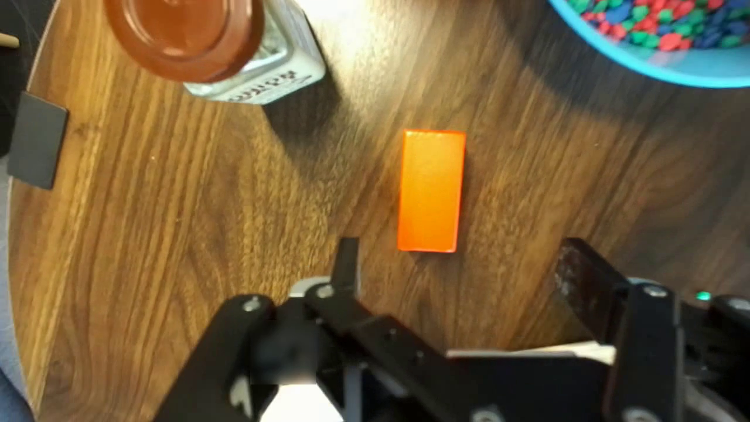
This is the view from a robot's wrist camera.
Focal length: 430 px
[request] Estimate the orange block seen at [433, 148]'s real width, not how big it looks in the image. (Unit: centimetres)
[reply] 2.9
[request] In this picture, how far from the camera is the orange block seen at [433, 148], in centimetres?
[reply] 20.9
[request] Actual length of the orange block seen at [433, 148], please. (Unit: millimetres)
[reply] 60
